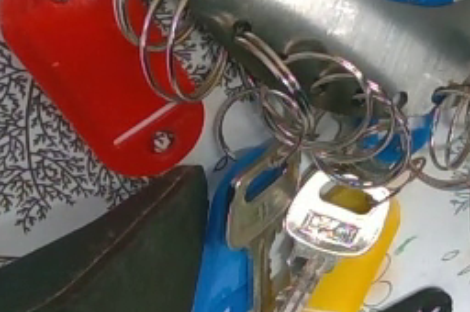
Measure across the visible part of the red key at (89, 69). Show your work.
Real size ~ 1.6 cm
Endpoints: (52, 100), (125, 41)
Size in the image = sqrt((125 - 52)**2 + (100 - 41)**2) = 94 px
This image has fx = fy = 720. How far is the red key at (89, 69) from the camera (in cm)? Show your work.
Distance from the camera = focal length * real size / size in the image = 720 * 1.6 / 94 = 12.3 cm
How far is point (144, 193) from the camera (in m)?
0.126
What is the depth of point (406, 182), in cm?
18.3
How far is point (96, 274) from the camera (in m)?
0.089
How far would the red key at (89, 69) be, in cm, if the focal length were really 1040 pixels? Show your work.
Distance from the camera = focal length * real size / size in the image = 1040 * 1.6 / 94 = 17.7 cm
